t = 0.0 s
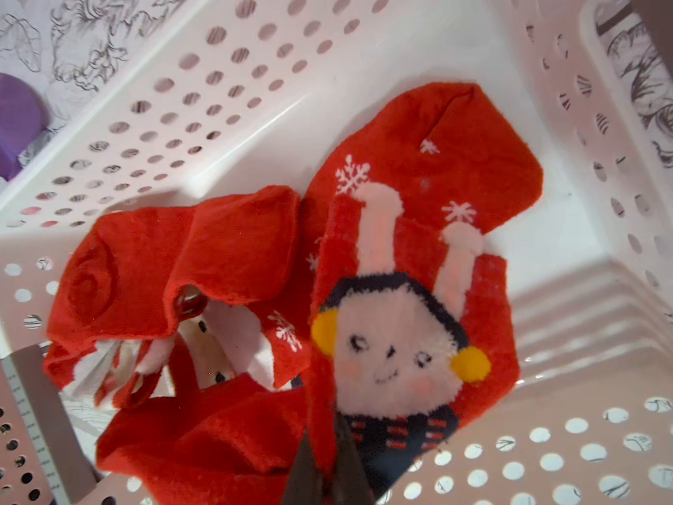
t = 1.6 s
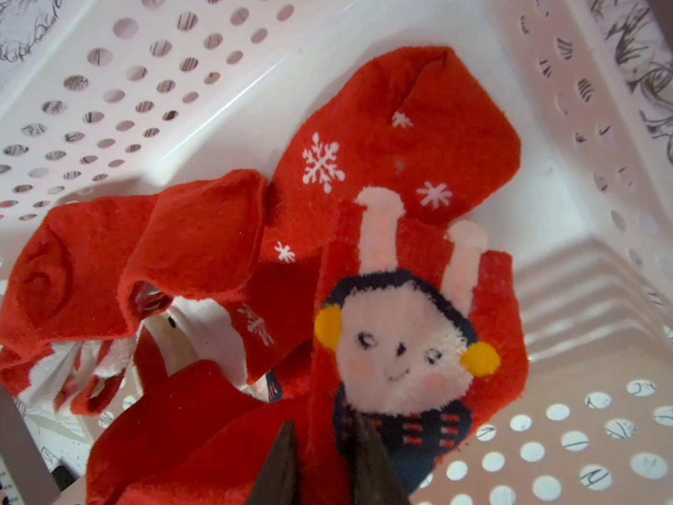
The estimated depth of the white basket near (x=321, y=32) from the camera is 15.6 centimetres.
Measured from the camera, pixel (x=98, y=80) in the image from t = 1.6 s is 12.6 centimetres away.
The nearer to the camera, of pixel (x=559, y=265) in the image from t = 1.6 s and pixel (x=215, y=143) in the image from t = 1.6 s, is pixel (x=559, y=265) in the image from t = 1.6 s.
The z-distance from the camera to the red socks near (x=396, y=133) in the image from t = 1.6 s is 13.6 centimetres.
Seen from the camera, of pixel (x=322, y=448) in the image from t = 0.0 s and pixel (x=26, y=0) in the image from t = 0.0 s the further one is pixel (x=26, y=0) in the image from t = 0.0 s.
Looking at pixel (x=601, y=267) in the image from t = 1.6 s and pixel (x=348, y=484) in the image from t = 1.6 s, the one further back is pixel (x=601, y=267) in the image from t = 1.6 s.
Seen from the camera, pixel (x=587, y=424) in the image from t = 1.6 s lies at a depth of 12.7 centimetres.
